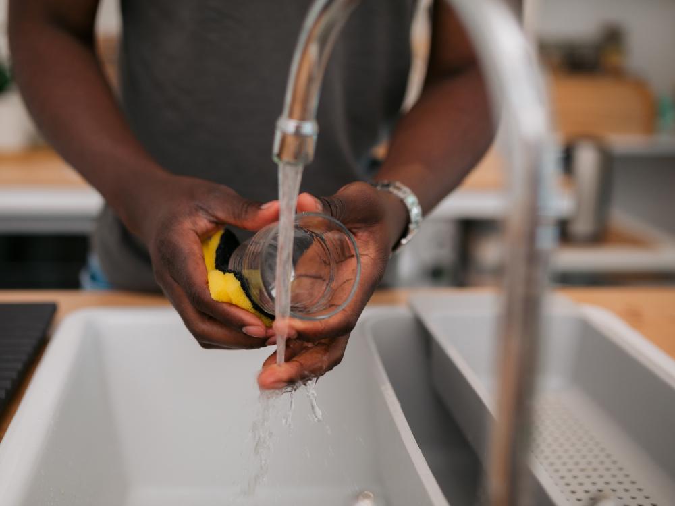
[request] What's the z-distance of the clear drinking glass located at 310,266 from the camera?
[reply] 740 mm
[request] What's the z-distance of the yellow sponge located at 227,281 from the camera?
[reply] 733 mm
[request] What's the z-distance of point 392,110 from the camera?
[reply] 1118 mm
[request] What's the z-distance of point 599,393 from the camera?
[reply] 960 mm
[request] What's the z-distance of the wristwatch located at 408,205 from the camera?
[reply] 850 mm
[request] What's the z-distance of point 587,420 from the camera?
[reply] 932 mm
